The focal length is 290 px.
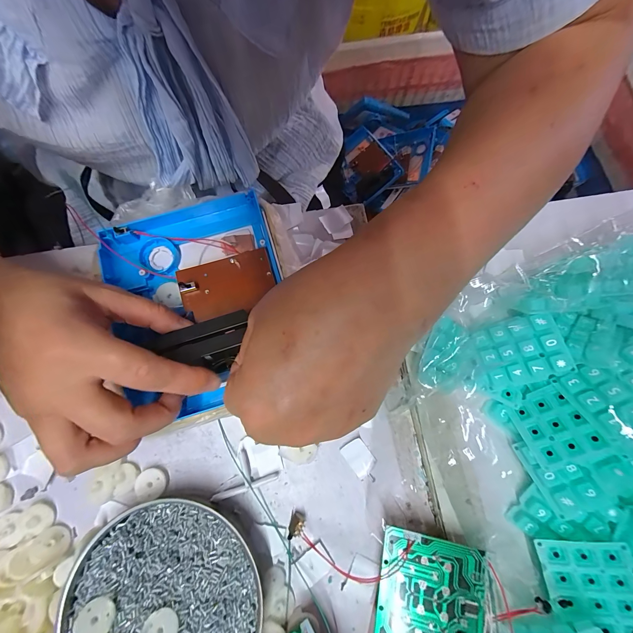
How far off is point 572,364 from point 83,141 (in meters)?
0.382

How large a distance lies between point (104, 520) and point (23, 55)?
31.5 centimetres

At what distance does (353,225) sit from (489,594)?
0.991 ft

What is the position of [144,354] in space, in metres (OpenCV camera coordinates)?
(-0.094, 0.021, 0.157)

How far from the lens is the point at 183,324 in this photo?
8.14 inches

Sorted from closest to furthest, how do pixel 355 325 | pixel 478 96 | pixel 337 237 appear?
pixel 355 325 → pixel 478 96 → pixel 337 237

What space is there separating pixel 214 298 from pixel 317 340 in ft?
0.467

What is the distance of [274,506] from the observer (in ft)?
0.760

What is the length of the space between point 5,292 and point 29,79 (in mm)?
126

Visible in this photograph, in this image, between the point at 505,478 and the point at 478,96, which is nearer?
the point at 478,96

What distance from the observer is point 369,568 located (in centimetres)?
22.0

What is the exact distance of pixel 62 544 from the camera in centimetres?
22.1

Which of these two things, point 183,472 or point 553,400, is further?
point 183,472

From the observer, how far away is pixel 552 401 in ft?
0.695

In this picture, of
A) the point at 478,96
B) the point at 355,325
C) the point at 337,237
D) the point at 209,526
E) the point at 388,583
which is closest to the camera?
the point at 355,325

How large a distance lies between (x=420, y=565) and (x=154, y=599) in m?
0.195

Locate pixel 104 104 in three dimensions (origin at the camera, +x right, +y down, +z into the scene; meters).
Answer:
(-0.139, -0.139, 0.188)

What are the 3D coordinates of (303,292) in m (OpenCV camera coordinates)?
(-0.005, -0.010, 0.120)

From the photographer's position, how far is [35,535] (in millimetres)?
226

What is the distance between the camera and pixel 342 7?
0.195m

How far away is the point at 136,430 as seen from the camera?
6.34 inches

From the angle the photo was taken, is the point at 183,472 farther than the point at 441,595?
Yes

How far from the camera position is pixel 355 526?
227mm
